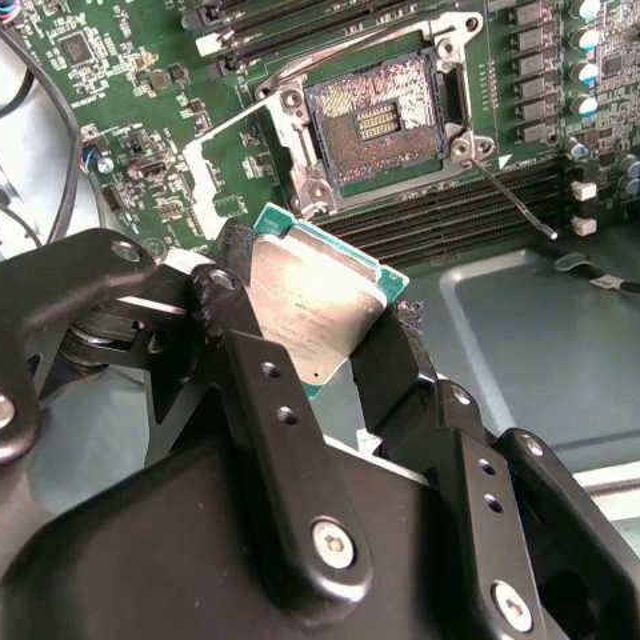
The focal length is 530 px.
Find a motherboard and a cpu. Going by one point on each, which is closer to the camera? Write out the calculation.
Motherboard: at (122, 80), depth ~ 24.2 cm
Cpu: at (314, 314), depth ~ 14.7 cm
Depths: 14.7 < 24.2
Answer: cpu
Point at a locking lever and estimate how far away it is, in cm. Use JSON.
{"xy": [516, 199], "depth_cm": 26.9}
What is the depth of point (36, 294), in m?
0.09
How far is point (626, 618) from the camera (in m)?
0.08
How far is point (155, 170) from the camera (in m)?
0.26
